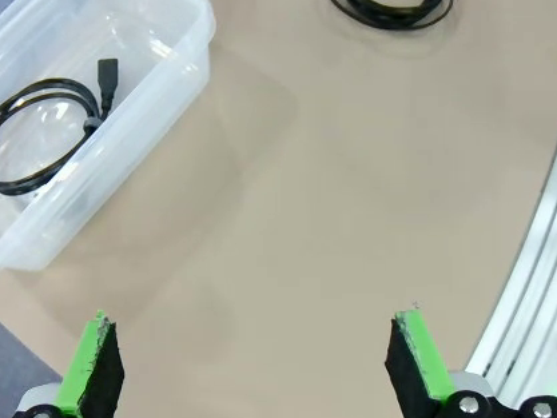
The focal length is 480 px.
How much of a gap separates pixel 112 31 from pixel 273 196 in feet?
0.942

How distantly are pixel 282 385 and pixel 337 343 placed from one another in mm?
62

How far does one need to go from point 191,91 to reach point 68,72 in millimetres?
168

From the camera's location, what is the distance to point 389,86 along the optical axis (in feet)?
1.670

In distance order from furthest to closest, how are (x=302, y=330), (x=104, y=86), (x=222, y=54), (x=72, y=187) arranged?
(x=222, y=54) > (x=104, y=86) > (x=302, y=330) > (x=72, y=187)

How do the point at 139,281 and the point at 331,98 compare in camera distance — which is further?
the point at 331,98

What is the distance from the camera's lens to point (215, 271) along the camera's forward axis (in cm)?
45.4

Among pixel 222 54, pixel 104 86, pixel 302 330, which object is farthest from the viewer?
pixel 222 54

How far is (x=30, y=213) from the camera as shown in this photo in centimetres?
35.8

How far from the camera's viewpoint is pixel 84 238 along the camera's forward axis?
46.8cm

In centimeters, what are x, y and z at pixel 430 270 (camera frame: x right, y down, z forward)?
(14.6, 5.9, 44.8)

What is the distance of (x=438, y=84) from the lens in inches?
20.00

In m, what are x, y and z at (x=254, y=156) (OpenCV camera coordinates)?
(-0.024, -0.053, 0.488)

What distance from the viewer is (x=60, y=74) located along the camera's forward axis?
20.43 inches

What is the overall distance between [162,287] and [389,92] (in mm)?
312

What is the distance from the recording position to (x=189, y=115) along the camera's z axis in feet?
1.658

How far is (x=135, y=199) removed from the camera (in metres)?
0.479

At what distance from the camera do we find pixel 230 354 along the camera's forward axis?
0.430 m

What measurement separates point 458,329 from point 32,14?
1.785 ft

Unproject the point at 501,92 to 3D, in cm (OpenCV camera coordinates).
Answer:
(25.6, -13.1, 50.3)

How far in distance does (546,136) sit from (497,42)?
132 millimetres

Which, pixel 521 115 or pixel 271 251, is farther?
pixel 521 115

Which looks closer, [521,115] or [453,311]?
[453,311]
